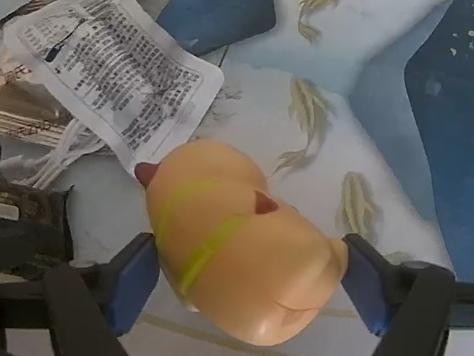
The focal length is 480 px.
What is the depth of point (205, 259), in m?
0.119
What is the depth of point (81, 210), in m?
0.225
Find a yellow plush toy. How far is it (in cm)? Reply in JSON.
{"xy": [238, 253], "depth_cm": 11.7}
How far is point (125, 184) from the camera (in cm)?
22.6
